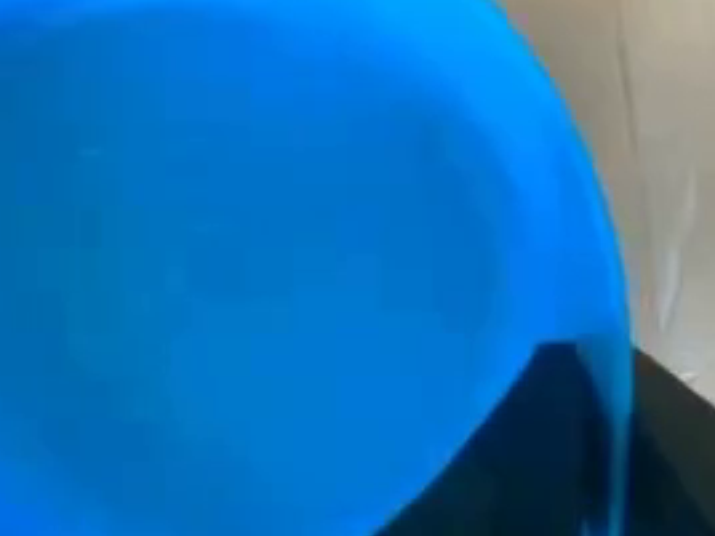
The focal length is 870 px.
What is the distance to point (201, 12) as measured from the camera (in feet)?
0.405

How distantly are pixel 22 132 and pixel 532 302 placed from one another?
7.7cm

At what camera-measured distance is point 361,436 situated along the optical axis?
5.56 inches

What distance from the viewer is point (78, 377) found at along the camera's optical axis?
14.6 cm

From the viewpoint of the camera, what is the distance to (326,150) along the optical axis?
13.0 cm

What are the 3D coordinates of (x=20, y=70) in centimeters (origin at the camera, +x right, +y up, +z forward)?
(-4.6, 2.8, 13.1)

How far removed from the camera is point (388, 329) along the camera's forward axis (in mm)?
136

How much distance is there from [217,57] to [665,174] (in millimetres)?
67

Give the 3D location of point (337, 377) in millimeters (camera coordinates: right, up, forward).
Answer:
(-3, -17, 140)

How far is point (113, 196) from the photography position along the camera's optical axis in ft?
0.452

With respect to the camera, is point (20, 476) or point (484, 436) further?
point (20, 476)

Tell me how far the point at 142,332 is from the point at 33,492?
3.0 centimetres

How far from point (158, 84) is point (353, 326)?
1.77 inches

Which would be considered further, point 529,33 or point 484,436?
point 529,33

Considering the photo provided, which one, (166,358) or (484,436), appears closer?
(484,436)

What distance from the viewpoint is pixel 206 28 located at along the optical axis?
0.125 meters

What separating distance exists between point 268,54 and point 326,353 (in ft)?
0.150

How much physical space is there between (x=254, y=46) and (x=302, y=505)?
0.072 meters

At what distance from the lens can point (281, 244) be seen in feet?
0.448

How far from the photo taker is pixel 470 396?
0.134 metres

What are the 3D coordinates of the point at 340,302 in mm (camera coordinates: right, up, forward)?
(-2, -5, 137)
